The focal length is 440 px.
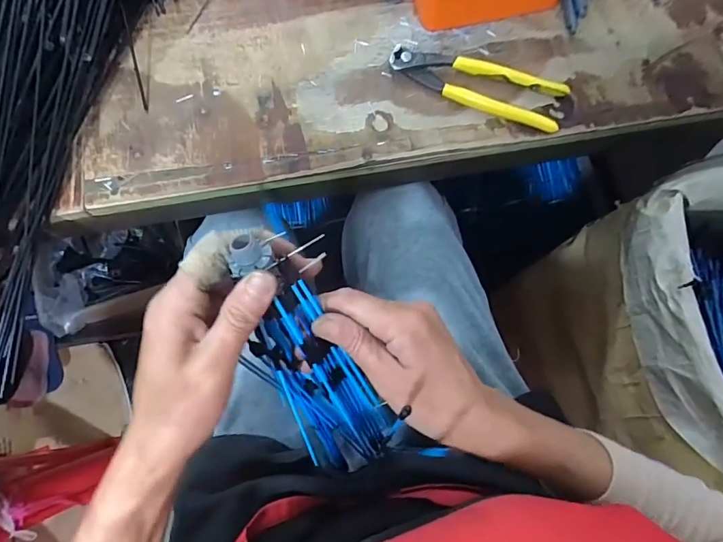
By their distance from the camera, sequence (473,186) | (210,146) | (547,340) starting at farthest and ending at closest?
(473,186) → (547,340) → (210,146)

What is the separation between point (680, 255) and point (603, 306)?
132 mm

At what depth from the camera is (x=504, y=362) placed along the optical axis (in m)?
0.446

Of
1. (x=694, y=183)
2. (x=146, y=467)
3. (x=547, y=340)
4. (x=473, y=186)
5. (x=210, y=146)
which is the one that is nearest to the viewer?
(x=146, y=467)

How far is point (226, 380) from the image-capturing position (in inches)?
9.05

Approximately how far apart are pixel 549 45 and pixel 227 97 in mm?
317

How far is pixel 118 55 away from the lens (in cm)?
41.6

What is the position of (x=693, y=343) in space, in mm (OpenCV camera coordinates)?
(282, 62, 391)

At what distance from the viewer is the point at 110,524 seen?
0.225 m

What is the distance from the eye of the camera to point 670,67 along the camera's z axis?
422 millimetres

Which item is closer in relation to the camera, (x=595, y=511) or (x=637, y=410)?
(x=595, y=511)

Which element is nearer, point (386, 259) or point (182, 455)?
point (182, 455)

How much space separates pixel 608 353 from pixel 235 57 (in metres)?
0.510

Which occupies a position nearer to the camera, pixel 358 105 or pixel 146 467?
pixel 146 467

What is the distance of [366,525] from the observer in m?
0.401

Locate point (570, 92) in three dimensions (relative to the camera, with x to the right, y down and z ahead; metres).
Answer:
(0.189, -0.163, 0.412)

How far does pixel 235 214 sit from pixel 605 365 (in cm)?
44.7

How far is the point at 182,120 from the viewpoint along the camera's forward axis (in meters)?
0.405

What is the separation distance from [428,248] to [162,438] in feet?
0.966

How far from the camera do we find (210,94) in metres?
0.415

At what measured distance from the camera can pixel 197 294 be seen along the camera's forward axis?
230 millimetres

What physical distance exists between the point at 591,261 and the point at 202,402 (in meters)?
0.499

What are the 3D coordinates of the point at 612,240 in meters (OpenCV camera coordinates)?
(0.279, -0.035, 0.508)
